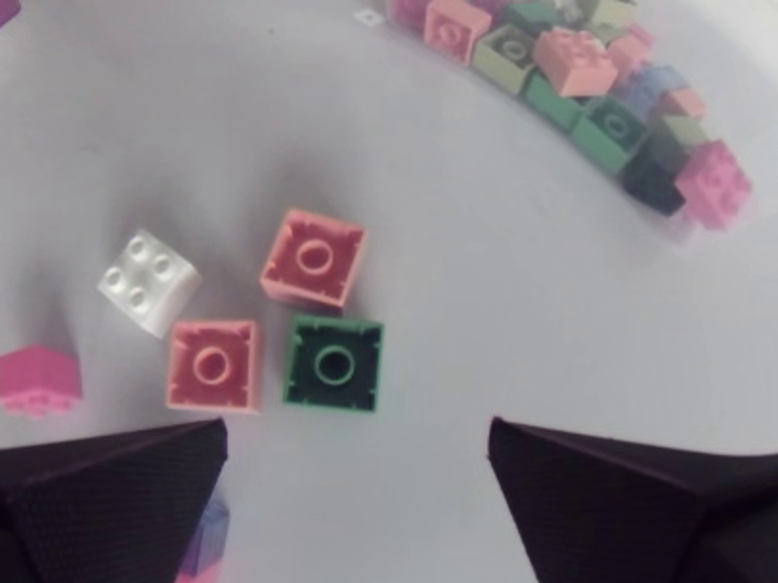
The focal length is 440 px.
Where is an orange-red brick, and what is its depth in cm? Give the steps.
Position in the image: (314, 259)
Edge pixels: (273, 250), (354, 272)
Apparent size = sqrt((354 - 273)^2 + (272 - 250)^2) = 84 px
True size ≈ 3.2 cm
Distance = focal length * true size / apparent size = 440 * 3.2 / 84 = 16.8 cm
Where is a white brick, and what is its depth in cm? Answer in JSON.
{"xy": [144, 278], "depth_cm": 15.6}
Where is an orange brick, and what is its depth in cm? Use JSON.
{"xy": [213, 364], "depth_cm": 14.9}
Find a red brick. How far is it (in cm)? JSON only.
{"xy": [35, 379], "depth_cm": 13.1}
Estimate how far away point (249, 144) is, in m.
0.198
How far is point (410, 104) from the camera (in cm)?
20.6
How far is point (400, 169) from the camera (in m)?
0.194
